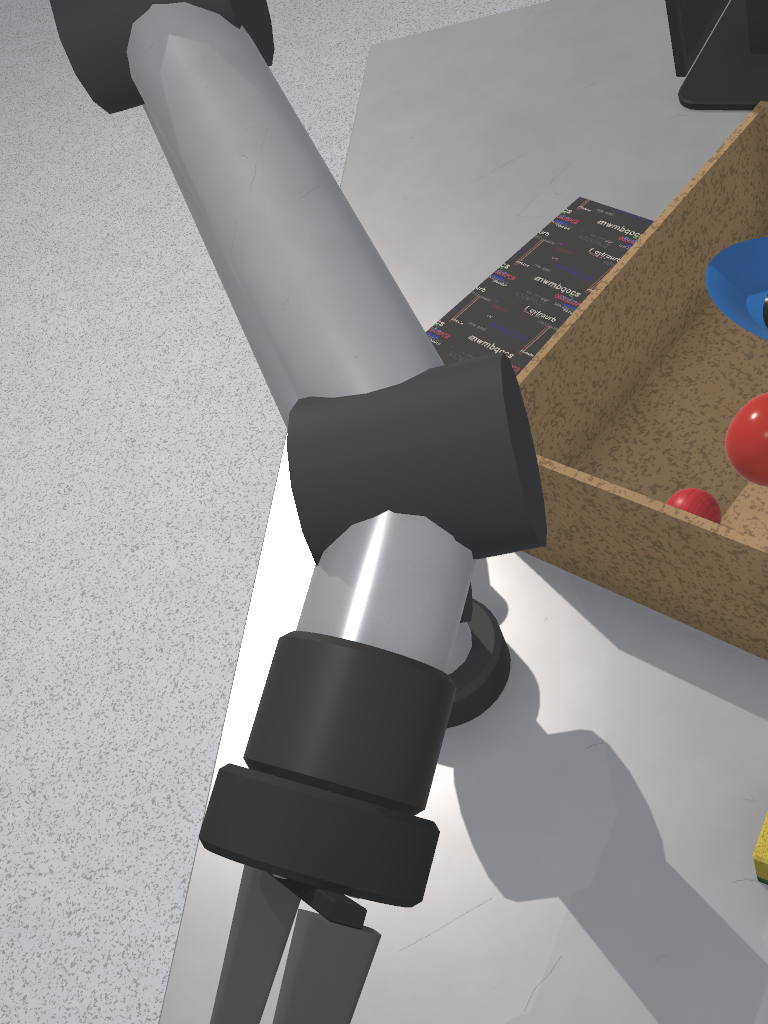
Q: Is the point at (186,270) nearer to the point the photo was taken from than the point at (478,103)? Format: JSON
A: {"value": false}
Q: Checking: how far is the point at (334,791) from my camera right now, in mm? Format: JSON
A: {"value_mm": 384}
Q: Can you measure the point at (485,875) to the point at (478,103), in mm? Format: JSON
A: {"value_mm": 896}
Q: Measure how far the point at (521,298) and the point at (748,266) are from each other. (Unit: mm) Format: JSON
A: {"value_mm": 201}
Q: Please compute the straight-line distance between the point at (290,1) and the point at (186,270). (Unit: mm) Format: JSON
A: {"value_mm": 1146}
Q: Is the point at (521,298) set back farther from the camera than the point at (485,875)? Format: JSON
A: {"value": true}
Q: How far does the point at (748,266) lie from the point of view of this shot, in mm? Format: JSON
A: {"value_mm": 929}
